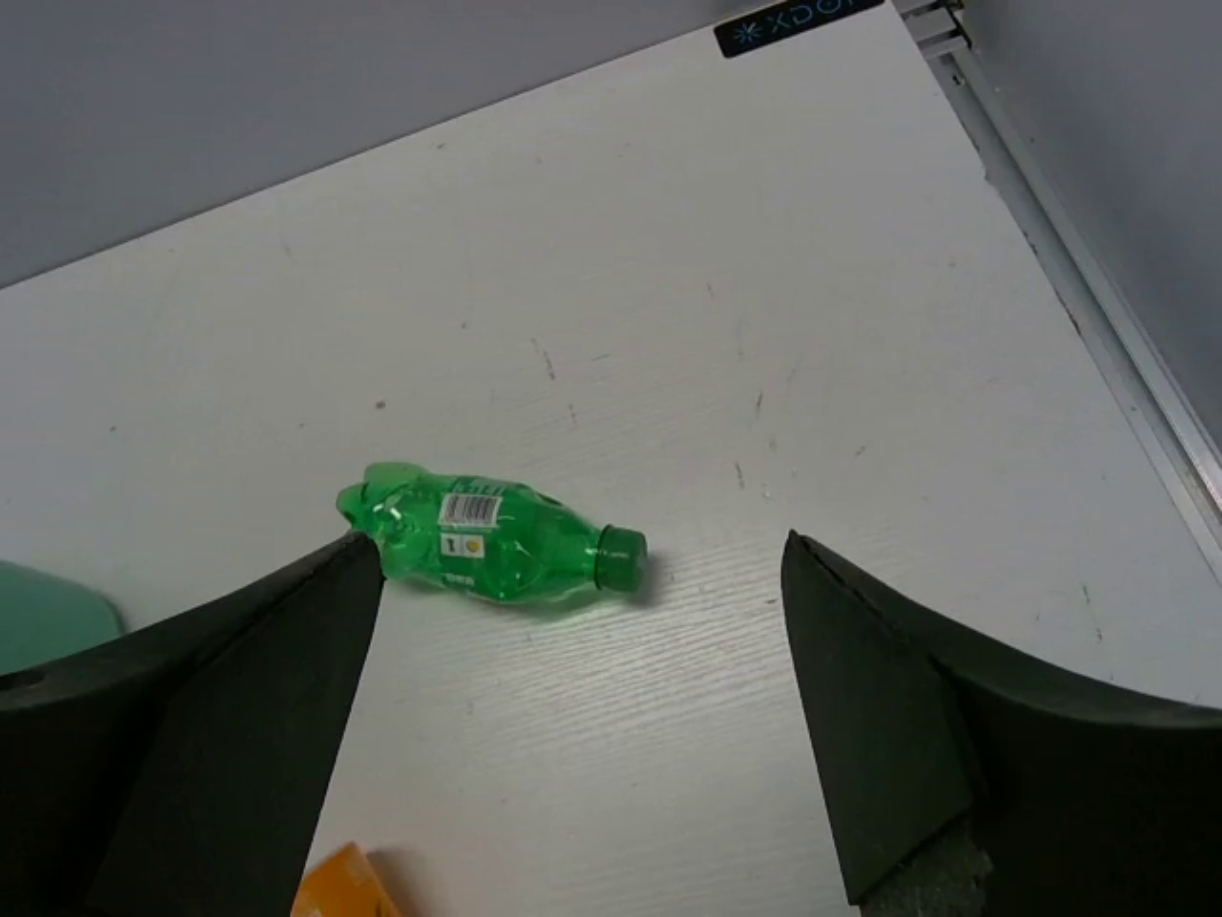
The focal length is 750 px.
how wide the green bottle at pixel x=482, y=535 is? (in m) 0.056 m
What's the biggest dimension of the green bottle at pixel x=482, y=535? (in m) 0.158 m
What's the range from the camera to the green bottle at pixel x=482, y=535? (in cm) 35.6 cm
